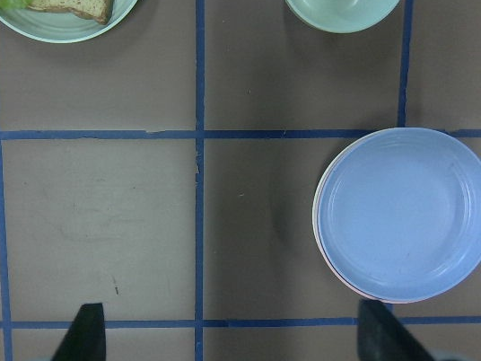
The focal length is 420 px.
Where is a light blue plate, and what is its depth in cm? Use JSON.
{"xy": [397, 209], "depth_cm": 50.5}
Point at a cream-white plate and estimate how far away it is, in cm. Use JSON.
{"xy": [39, 25], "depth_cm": 46.8}
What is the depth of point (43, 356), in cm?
52.9
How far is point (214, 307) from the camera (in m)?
0.525
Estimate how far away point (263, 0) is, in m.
0.481
